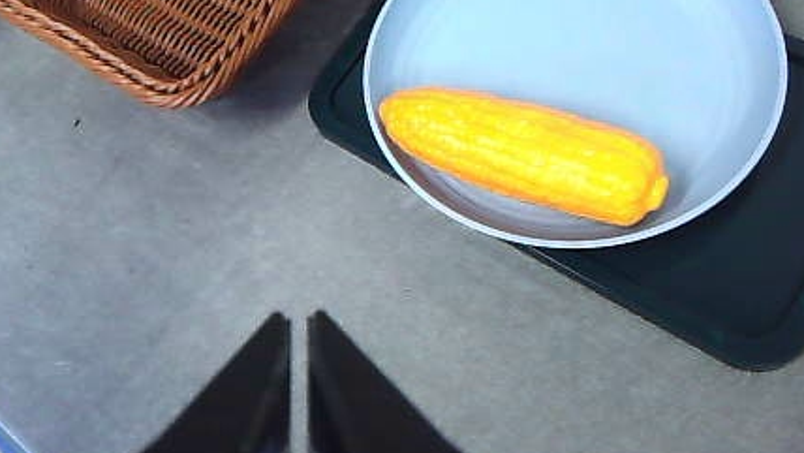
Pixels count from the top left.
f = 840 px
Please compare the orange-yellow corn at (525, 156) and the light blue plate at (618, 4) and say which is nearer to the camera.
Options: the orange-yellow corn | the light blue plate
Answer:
the orange-yellow corn
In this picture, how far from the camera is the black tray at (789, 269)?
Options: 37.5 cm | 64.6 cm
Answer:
37.5 cm
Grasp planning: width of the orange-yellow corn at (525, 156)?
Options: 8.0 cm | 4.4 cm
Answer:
4.4 cm
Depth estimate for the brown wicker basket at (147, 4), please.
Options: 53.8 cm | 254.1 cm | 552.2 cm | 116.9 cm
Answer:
53.8 cm
